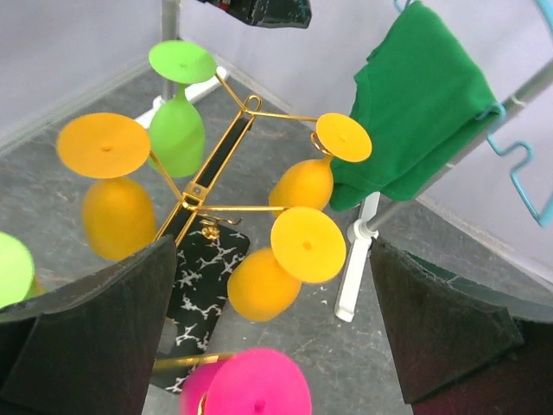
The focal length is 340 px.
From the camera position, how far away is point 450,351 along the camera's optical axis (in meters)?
0.083

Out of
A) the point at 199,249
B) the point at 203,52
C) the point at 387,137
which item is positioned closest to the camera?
the point at 203,52

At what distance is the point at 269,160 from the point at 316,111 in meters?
0.171

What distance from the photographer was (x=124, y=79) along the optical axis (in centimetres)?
75.3

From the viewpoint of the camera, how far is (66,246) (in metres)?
0.525

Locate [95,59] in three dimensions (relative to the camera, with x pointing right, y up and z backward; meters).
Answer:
(-0.393, 0.324, -0.726)

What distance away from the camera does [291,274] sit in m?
0.295

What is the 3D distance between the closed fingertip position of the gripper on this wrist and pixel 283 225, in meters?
0.168

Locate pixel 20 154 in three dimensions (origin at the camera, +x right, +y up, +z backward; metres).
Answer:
(-0.448, 0.095, -0.584)

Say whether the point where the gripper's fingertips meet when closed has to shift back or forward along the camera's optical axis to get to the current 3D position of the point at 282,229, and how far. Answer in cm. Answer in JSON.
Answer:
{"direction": "forward", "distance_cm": 16.5}

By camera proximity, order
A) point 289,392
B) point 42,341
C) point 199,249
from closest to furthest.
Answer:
point 42,341, point 289,392, point 199,249

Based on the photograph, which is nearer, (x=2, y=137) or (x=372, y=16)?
(x=372, y=16)

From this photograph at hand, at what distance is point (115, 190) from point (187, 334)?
25.3 centimetres

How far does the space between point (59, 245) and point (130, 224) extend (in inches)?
9.64

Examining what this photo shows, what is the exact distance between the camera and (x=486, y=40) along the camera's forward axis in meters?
0.522

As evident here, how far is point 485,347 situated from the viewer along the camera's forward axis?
0.069 meters

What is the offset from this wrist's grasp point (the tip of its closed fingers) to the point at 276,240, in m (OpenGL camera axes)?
(0.002, -0.012, -0.157)

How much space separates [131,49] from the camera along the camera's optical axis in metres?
0.801

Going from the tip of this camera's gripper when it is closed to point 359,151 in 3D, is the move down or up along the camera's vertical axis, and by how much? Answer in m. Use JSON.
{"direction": "up", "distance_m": 0.085}

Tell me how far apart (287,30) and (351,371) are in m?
0.654

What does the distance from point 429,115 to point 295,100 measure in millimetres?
446

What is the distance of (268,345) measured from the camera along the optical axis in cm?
53.1

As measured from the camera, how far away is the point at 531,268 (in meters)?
0.765

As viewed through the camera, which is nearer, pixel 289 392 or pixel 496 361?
pixel 496 361

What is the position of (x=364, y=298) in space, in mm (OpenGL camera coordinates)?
(161, -165, -618)

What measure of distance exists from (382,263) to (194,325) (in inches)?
16.87

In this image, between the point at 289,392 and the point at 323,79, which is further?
the point at 323,79
